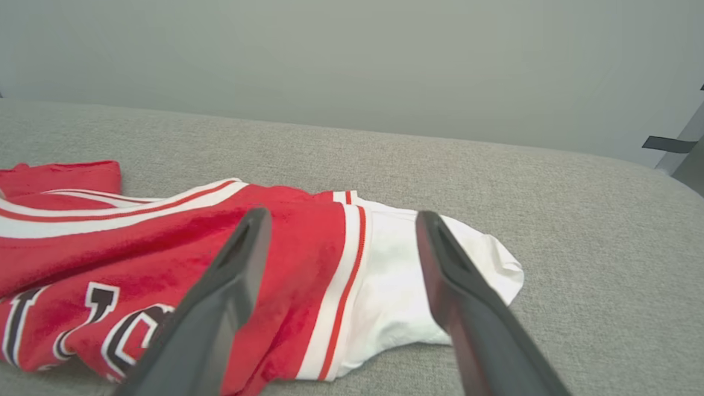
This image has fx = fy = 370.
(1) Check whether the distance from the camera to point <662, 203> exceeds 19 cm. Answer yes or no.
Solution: Yes
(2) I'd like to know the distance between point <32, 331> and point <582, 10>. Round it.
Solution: 55 cm
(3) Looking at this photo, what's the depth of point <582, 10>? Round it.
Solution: 42 cm
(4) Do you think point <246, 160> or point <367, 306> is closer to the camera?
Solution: Point <367, 306>
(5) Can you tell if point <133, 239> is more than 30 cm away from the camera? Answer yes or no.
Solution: No
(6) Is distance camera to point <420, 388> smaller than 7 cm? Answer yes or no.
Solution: No
